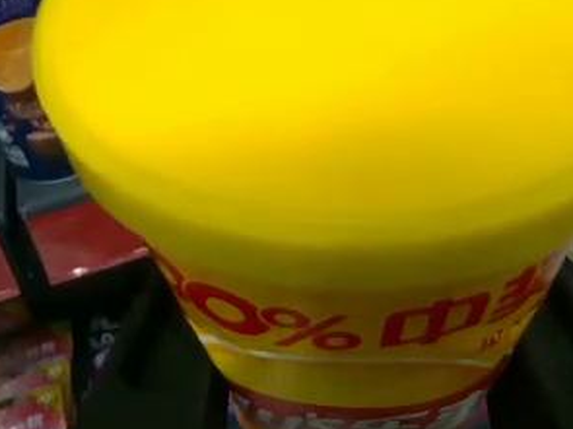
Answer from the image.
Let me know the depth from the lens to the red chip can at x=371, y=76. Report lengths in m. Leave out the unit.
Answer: 0.056
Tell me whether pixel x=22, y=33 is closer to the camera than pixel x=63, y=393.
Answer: Yes
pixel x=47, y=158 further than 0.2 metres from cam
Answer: Yes
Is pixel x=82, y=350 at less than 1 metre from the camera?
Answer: Yes
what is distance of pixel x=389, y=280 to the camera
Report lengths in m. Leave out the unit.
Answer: 0.051
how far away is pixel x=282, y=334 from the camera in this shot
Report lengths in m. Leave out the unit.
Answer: 0.064
